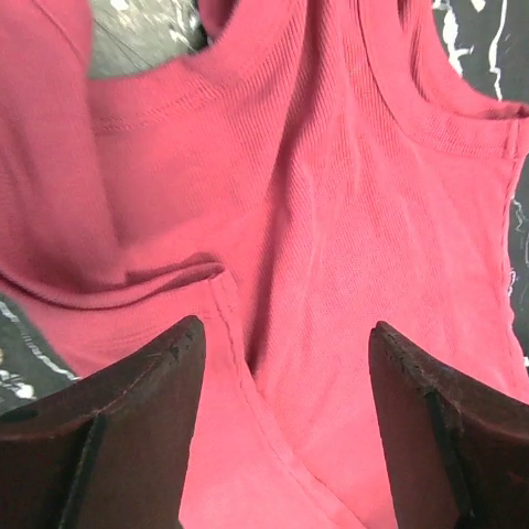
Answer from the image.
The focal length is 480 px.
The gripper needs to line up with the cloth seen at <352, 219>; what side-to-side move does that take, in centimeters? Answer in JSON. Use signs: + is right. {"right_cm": 3.3}
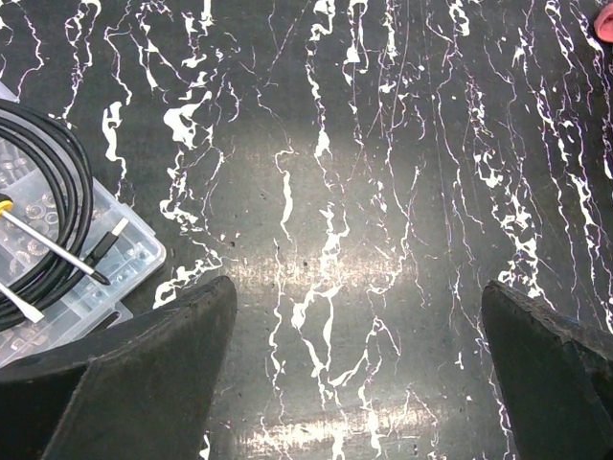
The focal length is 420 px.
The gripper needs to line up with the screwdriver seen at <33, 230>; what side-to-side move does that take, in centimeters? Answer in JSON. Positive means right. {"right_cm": -19.8}
